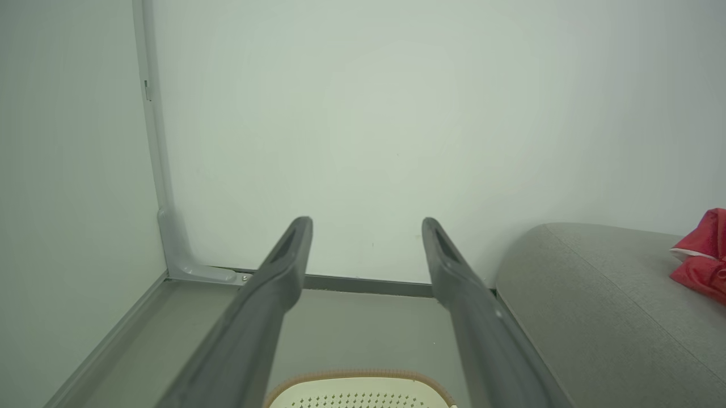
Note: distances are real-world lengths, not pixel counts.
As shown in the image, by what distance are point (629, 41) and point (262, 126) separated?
0.812 meters

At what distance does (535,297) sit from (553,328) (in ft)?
0.258

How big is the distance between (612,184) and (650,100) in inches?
8.41

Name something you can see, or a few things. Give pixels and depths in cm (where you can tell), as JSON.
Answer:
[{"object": "seat", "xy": [596, 306], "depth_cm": 49.0}, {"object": "clothing", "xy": [703, 254]}, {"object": "basket", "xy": [360, 390], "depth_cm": 47.2}]

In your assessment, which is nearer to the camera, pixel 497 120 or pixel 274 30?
pixel 274 30

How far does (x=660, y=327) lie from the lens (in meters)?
0.398

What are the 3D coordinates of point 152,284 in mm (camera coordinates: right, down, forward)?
(-498, 157, 630)

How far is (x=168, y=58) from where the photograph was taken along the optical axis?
0.523 meters

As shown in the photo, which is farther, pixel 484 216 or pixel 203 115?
pixel 484 216

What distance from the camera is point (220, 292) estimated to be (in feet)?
2.438

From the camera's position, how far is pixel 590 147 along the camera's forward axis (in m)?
0.658

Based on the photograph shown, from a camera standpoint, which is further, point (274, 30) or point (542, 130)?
point (542, 130)

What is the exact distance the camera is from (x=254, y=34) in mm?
517

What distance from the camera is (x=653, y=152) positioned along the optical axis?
66.5cm

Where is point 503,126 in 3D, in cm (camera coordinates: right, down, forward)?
(32.0, -21.1, 62.8)

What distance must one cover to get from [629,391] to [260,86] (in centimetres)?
84.8

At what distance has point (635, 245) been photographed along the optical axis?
577 millimetres

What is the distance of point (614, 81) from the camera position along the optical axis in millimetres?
587
